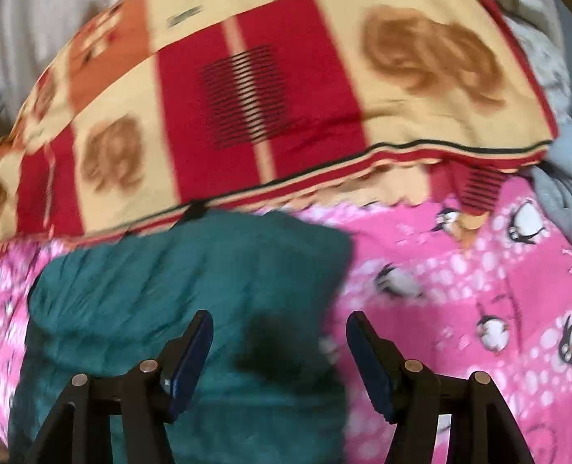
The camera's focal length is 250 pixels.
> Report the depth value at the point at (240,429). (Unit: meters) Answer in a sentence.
The point at (240,429) lies at roughly 0.134 m from the camera.
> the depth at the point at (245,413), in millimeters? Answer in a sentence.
The point at (245,413) has a depth from the camera of 144 mm.
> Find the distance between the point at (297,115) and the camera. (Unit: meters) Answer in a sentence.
The depth of the point at (297,115) is 0.291 m.
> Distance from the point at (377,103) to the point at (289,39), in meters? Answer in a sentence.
The distance separating the point at (289,39) and the point at (377,103) is roughly 0.144 m.
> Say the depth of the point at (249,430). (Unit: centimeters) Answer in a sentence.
The distance from the camera to the point at (249,430) is 13.3 cm.
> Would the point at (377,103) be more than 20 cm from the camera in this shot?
yes
